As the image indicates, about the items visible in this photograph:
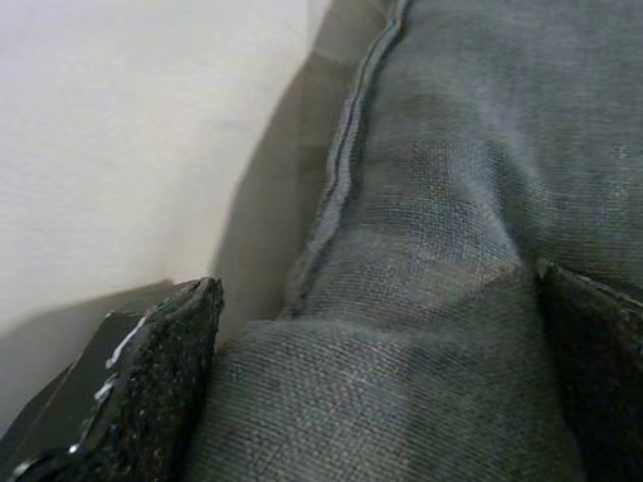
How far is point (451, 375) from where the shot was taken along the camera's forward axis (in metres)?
0.087

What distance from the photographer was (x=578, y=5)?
0.463 ft

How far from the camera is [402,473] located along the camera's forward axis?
0.075 meters

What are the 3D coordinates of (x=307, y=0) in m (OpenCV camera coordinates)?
(-0.005, -0.084, 0.180)

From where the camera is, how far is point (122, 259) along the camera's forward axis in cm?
10.9

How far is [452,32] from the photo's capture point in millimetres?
137

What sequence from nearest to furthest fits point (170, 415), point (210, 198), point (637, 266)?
1. point (170, 415)
2. point (637, 266)
3. point (210, 198)

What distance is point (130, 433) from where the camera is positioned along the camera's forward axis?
66 mm

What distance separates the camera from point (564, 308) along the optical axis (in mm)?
94

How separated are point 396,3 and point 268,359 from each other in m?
0.119

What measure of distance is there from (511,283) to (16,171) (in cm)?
9.9

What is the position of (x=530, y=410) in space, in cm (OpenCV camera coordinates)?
(3.6, 3.0, 8.9)

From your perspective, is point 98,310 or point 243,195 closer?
point 98,310

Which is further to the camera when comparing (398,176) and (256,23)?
(256,23)

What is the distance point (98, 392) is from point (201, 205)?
0.072 m

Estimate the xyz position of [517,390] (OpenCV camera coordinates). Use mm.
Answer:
(35, 26, 90)

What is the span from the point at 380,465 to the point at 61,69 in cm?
10.0

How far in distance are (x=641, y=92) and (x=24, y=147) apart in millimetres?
133

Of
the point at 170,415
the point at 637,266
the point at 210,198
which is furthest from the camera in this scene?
the point at 210,198

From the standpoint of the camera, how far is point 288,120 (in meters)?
0.161

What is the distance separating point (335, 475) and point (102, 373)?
3.5 cm

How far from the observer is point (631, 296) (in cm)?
7.9

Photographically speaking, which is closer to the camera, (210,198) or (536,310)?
(536,310)
